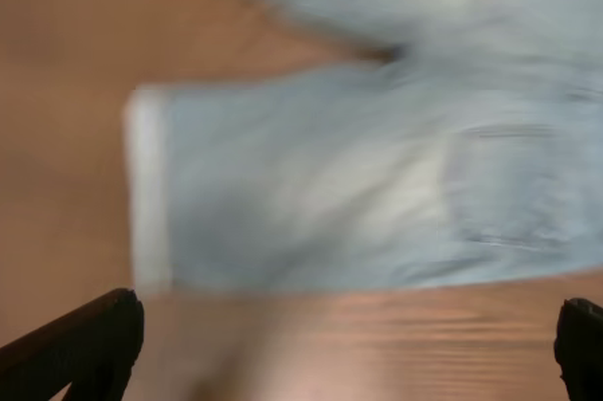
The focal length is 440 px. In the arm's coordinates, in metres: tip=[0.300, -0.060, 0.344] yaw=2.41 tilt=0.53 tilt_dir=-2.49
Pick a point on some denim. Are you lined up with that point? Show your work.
Denim: pixel (445, 166)
Spot straight below the gripper: (312, 214)
Gap right in the image ≈ 0.139 m
Gap up in the image ≈ 0.051 m
Image right, in the arm's axes = (cos(yaw), sin(yaw)) = (cos(2.41), sin(2.41)) = (-0.744, 0.668)
Image up, in the arm's axes = (-sin(yaw), cos(yaw)) = (-0.668, -0.744)
Move = gap right · image right + gap up · image up = 0.139 · (-0.744, 0.668) + 0.051 · (-0.668, -0.744) = (-0.137, 0.055) m
Target = tip + move = (0.300, -0.060) + (-0.137, 0.055) = (0.163, -0.005) m
Length of the move = √((-0.137)² + 0.055²) = 0.148 m
Lined up (within 0.02 m)? 0.148 ≥ 0.02, so no
